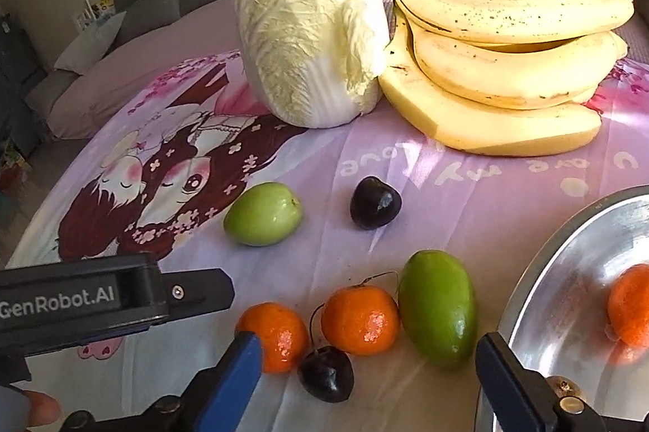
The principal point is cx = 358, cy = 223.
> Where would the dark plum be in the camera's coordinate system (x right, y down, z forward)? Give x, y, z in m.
(0.005, -0.023, 0.195)
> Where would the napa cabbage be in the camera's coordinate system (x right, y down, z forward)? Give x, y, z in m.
(-0.033, -0.131, 0.172)
